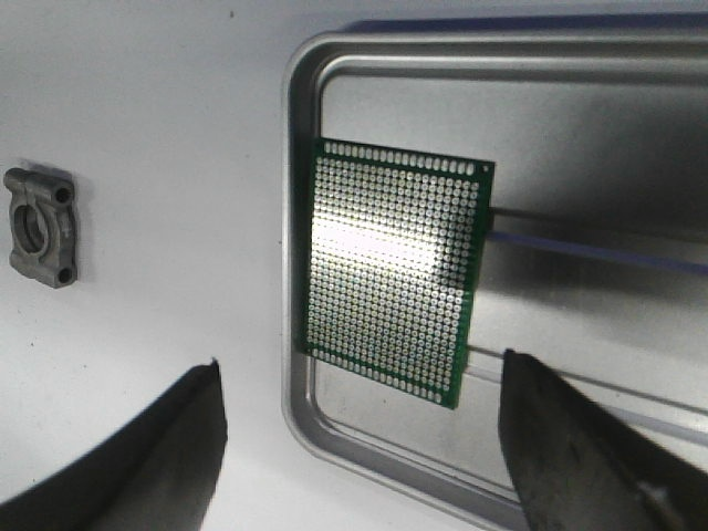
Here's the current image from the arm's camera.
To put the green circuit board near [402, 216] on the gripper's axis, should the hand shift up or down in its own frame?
up

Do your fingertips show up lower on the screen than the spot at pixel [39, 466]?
no

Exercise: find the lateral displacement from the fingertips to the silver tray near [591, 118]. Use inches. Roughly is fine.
2 inches right

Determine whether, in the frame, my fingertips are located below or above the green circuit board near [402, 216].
below

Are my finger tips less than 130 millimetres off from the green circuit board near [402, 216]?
yes

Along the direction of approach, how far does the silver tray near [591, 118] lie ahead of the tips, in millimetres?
42 millimetres

